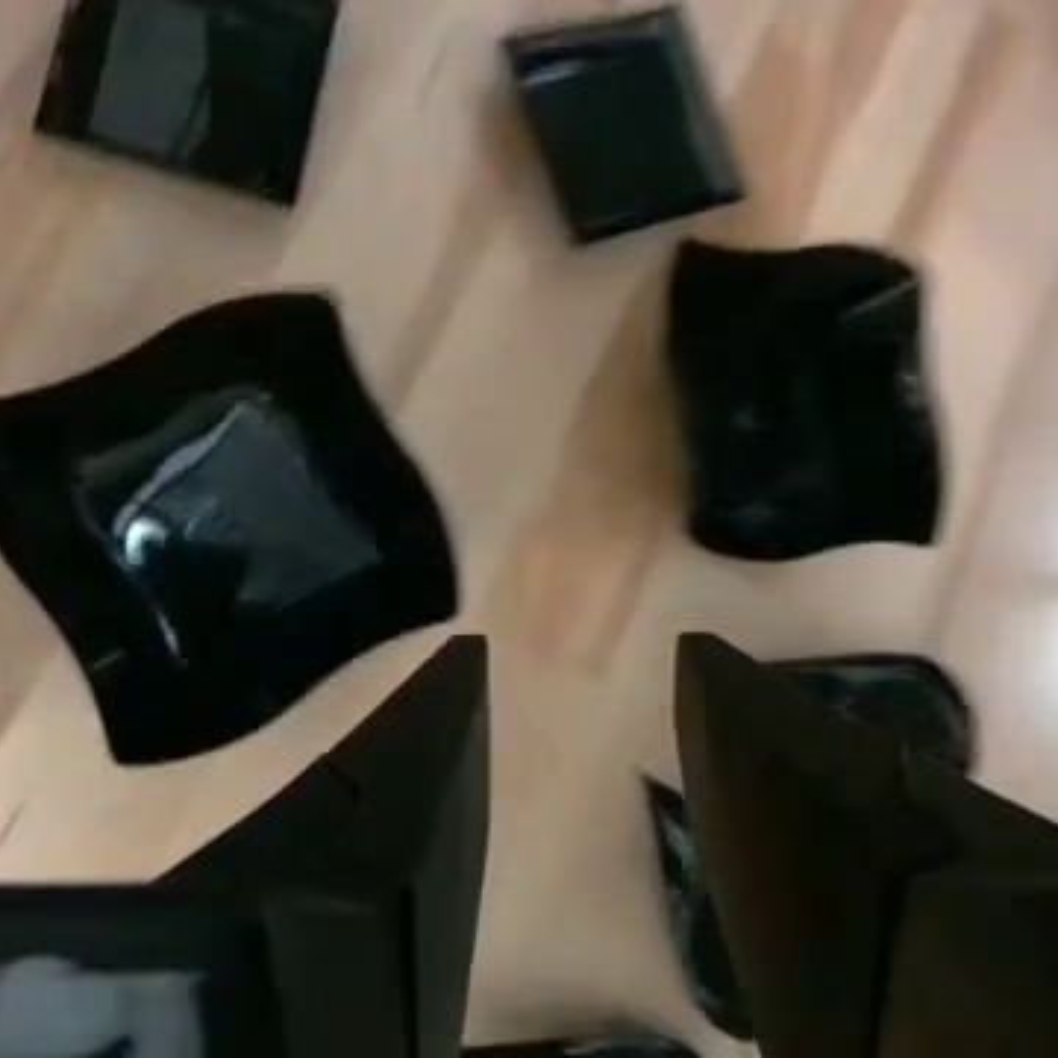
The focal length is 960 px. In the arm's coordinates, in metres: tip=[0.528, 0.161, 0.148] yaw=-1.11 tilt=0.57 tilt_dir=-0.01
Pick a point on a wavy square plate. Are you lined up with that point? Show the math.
Wavy square plate: pixel (213, 559)
Where the gripper would land: (394, 679)
Offset right in the image ~ -0.047 m
Offset up in the image ~ 0.028 m
Image right, in the arm's axes = (cos(yaw), sin(yaw)) = (cos(-1.11), sin(-1.11)) = (0.445, -0.896)
Image up, in the arm's axes = (-sin(yaw), cos(yaw)) = (0.896, 0.445)
Move = offset right * image right + offset up * image up = -0.047 * (0.445, -0.896) + 0.028 * (0.896, 0.445) = (0.004, 0.055) m
New position = tip + move = (0.528, 0.161) + (0.004, 0.055) = (0.532, 0.216) m
Length of the move = sqrt(0.004**2 + 0.055**2) = 0.055 m
Lined up (within 0.02 m)? 0.055 >= 0.02, so no
